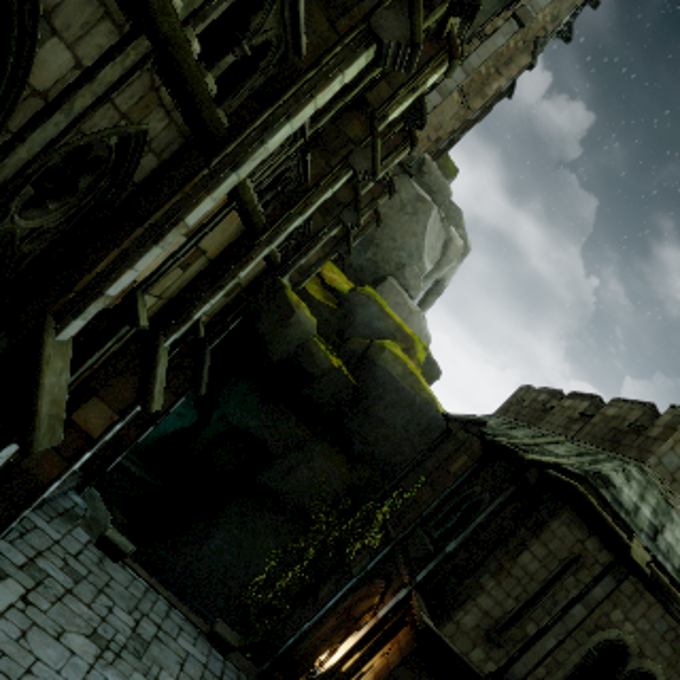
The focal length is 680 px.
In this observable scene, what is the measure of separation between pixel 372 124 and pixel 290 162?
2889 millimetres

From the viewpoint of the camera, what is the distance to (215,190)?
30.3 feet

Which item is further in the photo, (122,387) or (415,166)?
(415,166)

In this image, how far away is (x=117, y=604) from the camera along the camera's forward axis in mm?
16942

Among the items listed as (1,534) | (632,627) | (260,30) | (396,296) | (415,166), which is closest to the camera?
(260,30)

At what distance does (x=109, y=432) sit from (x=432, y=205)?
79.5ft

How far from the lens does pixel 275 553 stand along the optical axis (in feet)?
77.9

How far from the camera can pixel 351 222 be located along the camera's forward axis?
21150mm

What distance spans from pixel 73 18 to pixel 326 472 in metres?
20.9

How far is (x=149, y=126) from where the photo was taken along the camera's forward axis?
7874mm

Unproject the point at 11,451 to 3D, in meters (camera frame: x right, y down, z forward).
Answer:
(-4.13, 1.53, 9.48)

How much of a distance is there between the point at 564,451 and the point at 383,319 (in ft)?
41.4

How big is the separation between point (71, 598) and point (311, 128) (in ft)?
37.1

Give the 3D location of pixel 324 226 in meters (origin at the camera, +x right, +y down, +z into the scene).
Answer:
(-0.30, -3.12, 21.13)

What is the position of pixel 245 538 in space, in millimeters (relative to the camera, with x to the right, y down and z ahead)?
(-3305, 7151, 24233)

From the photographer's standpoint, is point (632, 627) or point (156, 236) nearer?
point (156, 236)

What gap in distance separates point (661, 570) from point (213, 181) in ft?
38.5

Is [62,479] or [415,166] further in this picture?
[415,166]

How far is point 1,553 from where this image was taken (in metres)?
15.3

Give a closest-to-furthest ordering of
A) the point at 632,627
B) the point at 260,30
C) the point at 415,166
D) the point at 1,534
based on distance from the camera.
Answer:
the point at 260,30, the point at 632,627, the point at 1,534, the point at 415,166

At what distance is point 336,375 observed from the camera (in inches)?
1012

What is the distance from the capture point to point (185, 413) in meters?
27.8

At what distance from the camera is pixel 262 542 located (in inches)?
949
